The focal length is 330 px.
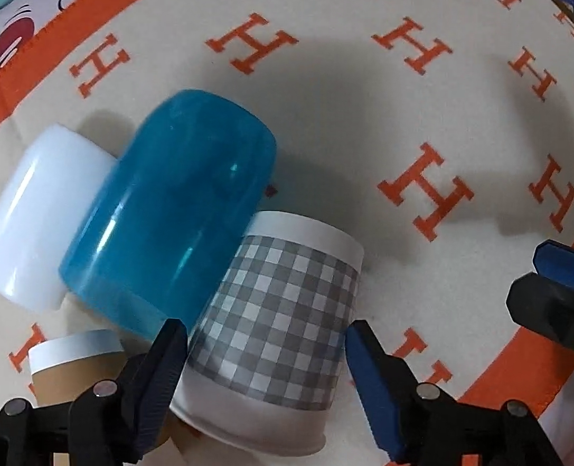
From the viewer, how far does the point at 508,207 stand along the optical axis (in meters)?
0.175

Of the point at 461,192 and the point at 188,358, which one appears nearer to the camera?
the point at 188,358

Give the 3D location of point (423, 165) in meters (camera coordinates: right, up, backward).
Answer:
(0.081, 0.040, -0.178)

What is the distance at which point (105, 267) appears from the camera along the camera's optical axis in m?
0.108

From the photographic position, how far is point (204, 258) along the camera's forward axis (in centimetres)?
12.5

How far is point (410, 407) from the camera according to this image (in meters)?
0.070

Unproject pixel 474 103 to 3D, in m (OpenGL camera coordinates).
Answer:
(0.131, 0.090, -0.186)

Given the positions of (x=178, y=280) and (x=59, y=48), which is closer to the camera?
(x=178, y=280)

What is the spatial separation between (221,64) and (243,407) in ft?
0.635

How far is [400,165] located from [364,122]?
0.033 meters

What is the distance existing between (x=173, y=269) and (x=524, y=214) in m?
0.211

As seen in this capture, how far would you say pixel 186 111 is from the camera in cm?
12.4

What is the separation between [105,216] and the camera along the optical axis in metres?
0.114

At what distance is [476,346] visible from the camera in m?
0.162

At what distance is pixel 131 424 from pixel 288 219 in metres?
0.087

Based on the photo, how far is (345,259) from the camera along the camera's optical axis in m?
0.122

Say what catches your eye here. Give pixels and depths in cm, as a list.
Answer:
- grey checked paper cup [279, 325]: 10.6 cm
- brown paper cup [77, 372]: 11.3 cm
- blue plastic cup [167, 209]: 11.7 cm
- white cup [35, 214]: 12.1 cm
